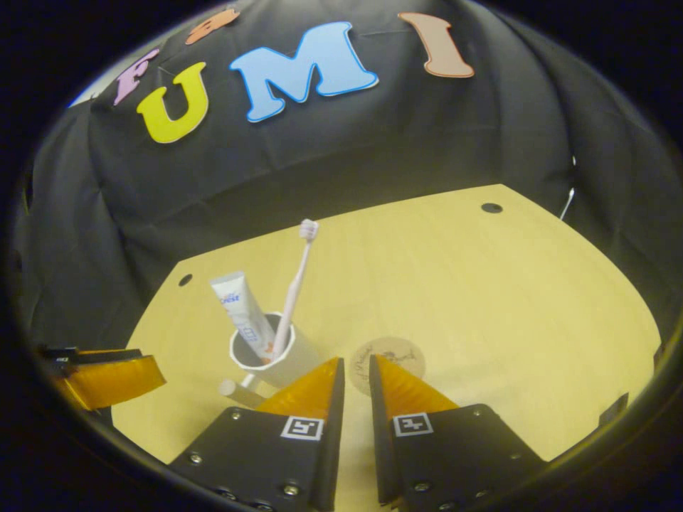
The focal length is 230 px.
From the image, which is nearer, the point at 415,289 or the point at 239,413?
the point at 239,413

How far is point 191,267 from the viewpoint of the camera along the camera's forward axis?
0.68 metres

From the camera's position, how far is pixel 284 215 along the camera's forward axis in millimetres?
652

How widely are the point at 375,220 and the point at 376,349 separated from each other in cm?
37.9

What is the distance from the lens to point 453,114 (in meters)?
0.44

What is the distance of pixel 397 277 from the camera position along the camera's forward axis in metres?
0.35

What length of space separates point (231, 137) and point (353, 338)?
610mm

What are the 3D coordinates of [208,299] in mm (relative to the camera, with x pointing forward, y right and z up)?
(470, -306, -104)

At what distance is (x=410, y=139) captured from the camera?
50.1cm

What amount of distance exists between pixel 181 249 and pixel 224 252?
0.751ft

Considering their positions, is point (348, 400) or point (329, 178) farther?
point (329, 178)

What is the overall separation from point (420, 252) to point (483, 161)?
41.3cm

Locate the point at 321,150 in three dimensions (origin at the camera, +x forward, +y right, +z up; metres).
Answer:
(0.527, -0.048, 0.298)

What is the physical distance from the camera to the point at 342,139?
0.51 meters

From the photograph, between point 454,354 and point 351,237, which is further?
point 351,237

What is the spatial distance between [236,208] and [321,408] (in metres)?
0.68

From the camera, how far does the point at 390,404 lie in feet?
0.27

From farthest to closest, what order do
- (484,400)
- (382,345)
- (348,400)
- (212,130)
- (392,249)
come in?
(212,130)
(392,249)
(382,345)
(348,400)
(484,400)

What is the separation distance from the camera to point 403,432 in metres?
0.06

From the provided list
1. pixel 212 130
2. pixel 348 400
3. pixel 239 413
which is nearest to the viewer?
pixel 239 413

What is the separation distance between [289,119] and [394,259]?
0.45 m

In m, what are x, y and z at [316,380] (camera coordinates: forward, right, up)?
(0.108, -0.014, -0.075)

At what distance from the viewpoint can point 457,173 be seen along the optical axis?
0.56 m
